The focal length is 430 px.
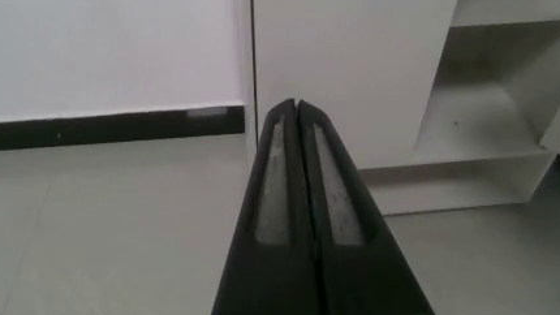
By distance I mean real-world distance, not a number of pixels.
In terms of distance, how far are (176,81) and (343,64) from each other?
33.8 cm

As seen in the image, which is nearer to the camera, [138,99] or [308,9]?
[308,9]

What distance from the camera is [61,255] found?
0.61m

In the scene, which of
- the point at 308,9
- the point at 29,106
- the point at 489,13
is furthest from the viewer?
the point at 29,106

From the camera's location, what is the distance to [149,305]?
56.8 cm

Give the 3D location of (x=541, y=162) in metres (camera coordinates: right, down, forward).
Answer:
(0.399, 0.006, 0.663)

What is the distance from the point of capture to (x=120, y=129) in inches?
28.87

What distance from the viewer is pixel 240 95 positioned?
736 mm

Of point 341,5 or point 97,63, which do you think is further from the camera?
point 97,63

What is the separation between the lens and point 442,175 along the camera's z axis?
2.389 ft

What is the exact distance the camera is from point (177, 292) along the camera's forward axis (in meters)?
0.58

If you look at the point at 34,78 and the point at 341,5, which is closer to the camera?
the point at 341,5

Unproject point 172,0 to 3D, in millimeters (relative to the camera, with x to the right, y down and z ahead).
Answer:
(-161, -234, 610)

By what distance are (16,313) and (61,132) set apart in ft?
0.98

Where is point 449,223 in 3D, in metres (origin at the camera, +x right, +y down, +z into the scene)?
(0.270, 0.104, 0.692)

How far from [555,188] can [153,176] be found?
0.69 metres

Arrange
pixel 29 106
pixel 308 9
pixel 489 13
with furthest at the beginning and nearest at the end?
1. pixel 29 106
2. pixel 489 13
3. pixel 308 9

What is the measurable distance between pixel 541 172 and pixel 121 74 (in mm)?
682

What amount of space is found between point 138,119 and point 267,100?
338 mm

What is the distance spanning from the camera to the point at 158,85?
2.291 ft

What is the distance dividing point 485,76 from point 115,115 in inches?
25.14

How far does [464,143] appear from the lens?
0.64 m

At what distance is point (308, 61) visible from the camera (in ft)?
1.49
